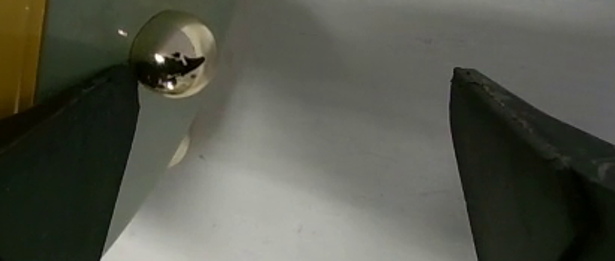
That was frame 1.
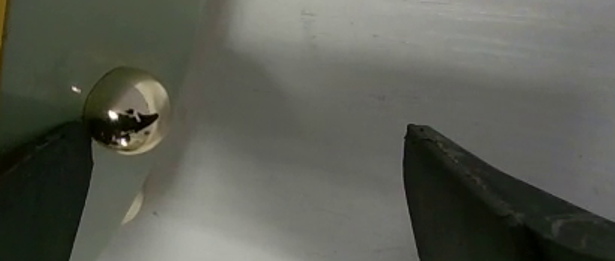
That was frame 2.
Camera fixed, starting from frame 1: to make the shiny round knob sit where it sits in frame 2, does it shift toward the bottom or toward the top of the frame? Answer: toward the bottom
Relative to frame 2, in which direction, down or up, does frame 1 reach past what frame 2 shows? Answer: down
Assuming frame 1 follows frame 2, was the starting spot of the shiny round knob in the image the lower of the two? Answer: yes
